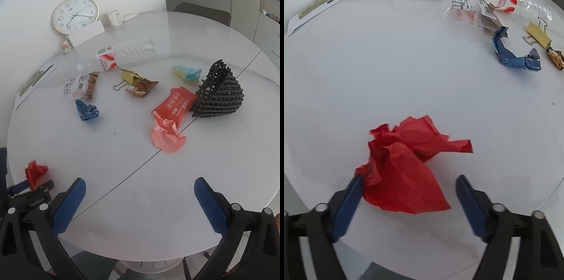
Operator: Can you tell how far the crumpled red paper seen at <405, 167> is from the camera? Tell me briefly.
Robot: That's 9.3 centimetres.
Operator: Give me the depth of the spot at <455, 182>. Tell me briefly.
Robot: Estimated at 12.8 centimetres.
Operator: What's farther from the viewpoint: the spot at <345, 214> or the spot at <368, 52>? Tell me briefly.
Robot: I think the spot at <368, 52>.
Operator: Is distance camera to the spot at <382, 194> smaller than 4.7 centimetres? Yes or no?
Robot: No.
Operator: Quick one: depth of the spot at <349, 158>? Tell me briefly.
Robot: That's 13.4 centimetres.
